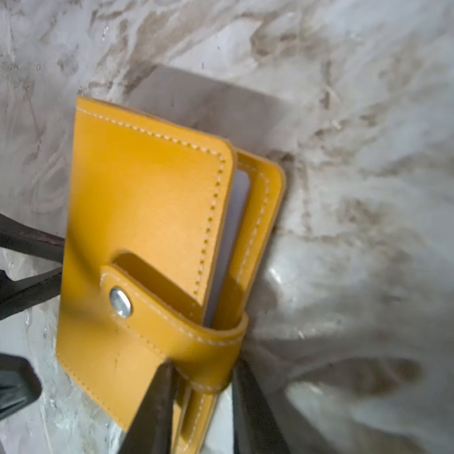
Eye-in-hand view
Which way along the left-right axis of the frame is the hand from the metal stud at [120, 302]?
right
down or up in the image to bring the gripper closer to the metal stud at [120, 302]?
up
